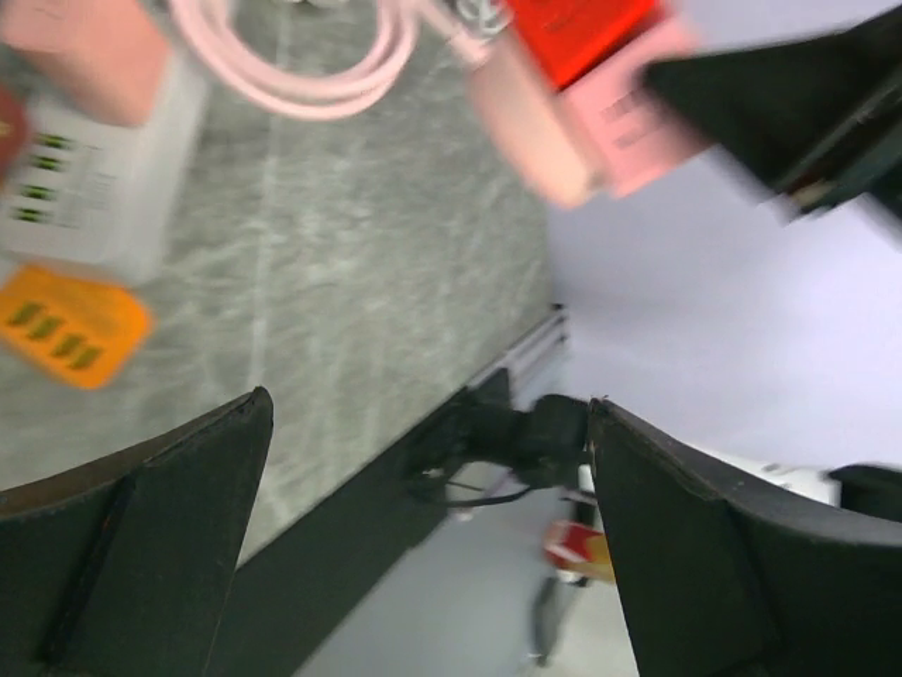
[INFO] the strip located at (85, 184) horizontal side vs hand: left
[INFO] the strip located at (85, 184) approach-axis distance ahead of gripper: 0.11 m
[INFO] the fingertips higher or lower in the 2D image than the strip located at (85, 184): lower
